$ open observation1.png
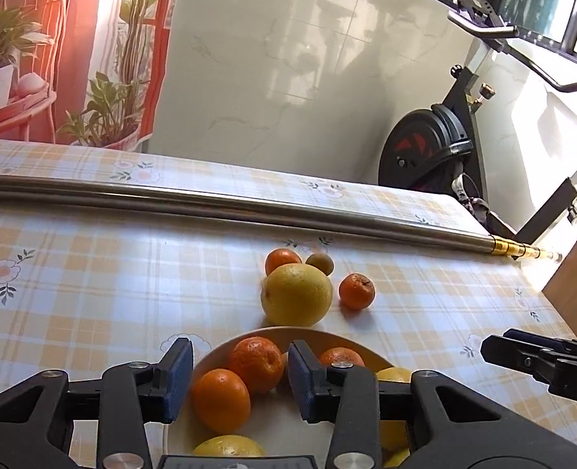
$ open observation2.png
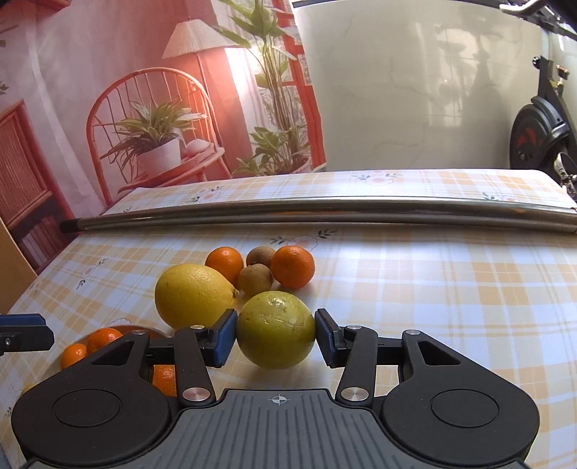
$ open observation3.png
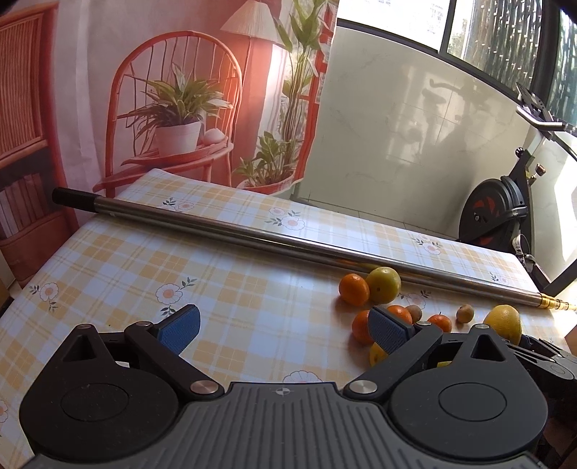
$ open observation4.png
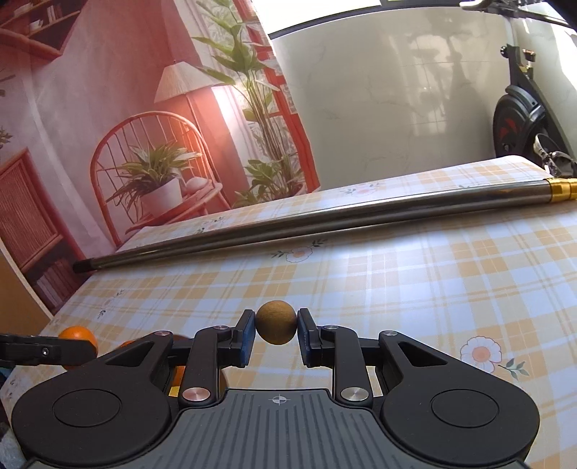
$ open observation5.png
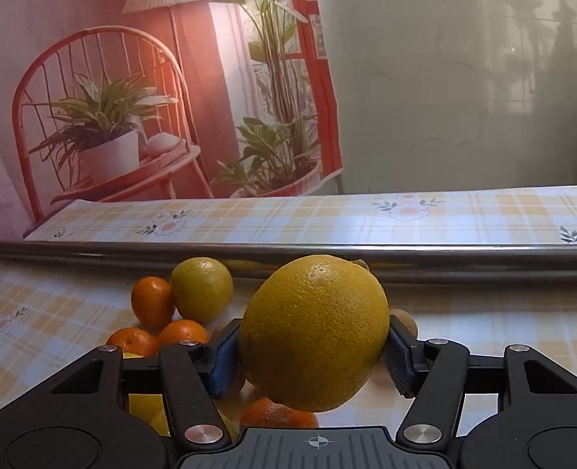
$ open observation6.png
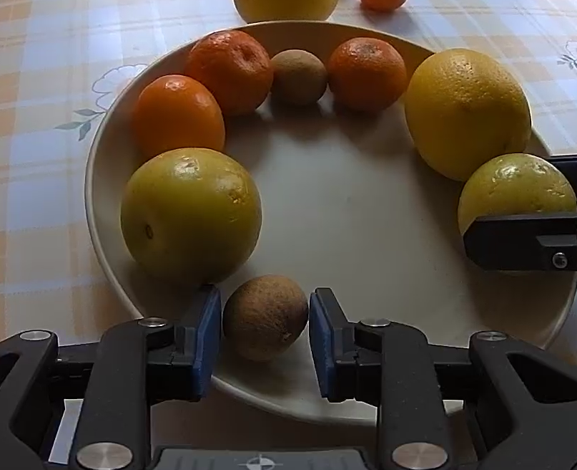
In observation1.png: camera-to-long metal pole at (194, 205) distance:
0.408 m.
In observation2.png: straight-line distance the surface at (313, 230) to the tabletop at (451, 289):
0.154 m.
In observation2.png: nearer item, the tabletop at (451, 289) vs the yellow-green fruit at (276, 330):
The yellow-green fruit.
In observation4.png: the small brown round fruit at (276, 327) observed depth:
0.130 m.
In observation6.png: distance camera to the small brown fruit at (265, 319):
0.144 m.
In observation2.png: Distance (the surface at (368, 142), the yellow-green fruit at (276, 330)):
1.304 m.
